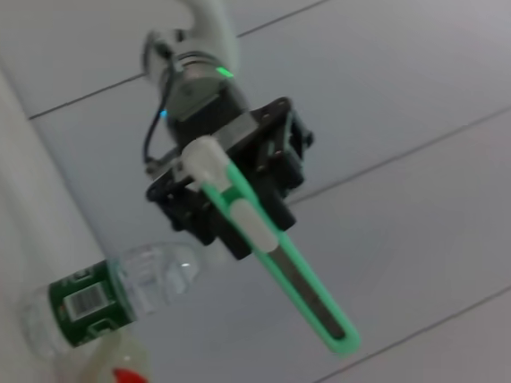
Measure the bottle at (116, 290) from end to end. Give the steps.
Physical size ≈ 15.2 cm
Endpoints: (24, 333), (197, 254)
Size in the image = sqrt((197 - 24)^2 + (333 - 254)^2) = 190 px
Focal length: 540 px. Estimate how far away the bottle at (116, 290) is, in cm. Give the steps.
Depth = focal length * physical size / size in the image = 540 * 15.2 / 190 = 43.2 cm
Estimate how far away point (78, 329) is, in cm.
44.7
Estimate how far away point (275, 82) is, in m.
0.952
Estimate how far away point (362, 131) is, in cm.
103.5
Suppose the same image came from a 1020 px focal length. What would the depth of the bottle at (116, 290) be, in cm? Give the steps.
Depth = focal length * physical size / size in the image = 1020 * 15.2 / 190 = 81.6 cm
